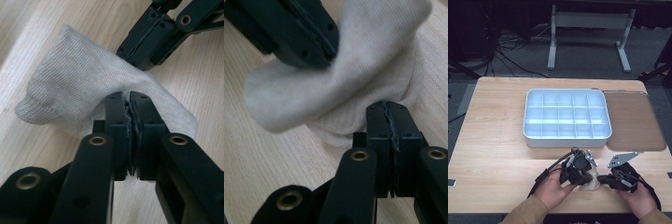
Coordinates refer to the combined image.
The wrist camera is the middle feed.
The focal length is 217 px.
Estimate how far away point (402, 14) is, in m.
0.078
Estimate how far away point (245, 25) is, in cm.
7.6
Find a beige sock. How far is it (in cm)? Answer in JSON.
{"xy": [354, 70], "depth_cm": 8.5}
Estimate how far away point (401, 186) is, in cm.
7.0
